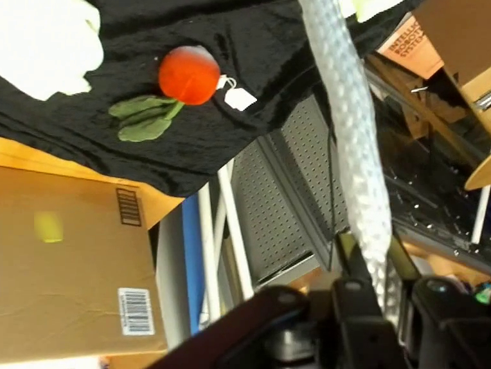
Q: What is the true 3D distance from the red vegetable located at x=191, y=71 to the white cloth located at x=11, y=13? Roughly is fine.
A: Approximately 0.20 m.
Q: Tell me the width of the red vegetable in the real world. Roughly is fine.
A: Approximately 0.08 m.
